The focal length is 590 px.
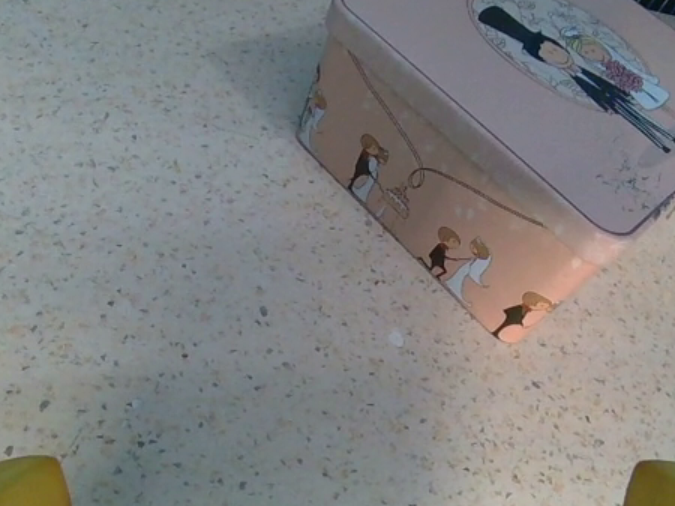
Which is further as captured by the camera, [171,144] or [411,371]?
[171,144]

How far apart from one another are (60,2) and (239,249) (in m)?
0.21

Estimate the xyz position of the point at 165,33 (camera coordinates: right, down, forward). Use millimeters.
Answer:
(-108, -137, 370)

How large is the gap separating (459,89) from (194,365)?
16.6 cm

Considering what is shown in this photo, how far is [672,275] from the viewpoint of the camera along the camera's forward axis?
0.37m

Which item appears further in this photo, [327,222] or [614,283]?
[614,283]

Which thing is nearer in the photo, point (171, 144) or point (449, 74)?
point (449, 74)

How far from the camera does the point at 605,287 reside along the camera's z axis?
343 millimetres

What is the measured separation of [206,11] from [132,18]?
0.05 m

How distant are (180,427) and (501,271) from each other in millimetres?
158

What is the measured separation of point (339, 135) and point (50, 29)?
18.2cm

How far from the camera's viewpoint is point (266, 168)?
1.051 feet

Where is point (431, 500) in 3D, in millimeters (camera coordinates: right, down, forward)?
(38, 99, 230)

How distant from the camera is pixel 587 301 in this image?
0.33 m

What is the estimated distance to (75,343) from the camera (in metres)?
0.23

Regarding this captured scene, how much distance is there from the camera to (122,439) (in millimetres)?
210

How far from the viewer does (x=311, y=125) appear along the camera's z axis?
12.88 inches

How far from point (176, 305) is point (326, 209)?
101mm

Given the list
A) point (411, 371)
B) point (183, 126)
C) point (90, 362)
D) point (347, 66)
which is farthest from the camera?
point (183, 126)

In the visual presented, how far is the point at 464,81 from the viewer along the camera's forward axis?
0.880 ft

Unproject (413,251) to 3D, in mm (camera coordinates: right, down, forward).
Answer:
(40, -1, 310)

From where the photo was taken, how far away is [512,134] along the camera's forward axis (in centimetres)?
25.4

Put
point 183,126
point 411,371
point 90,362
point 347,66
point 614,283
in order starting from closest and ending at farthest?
point 90,362 < point 411,371 < point 347,66 < point 183,126 < point 614,283
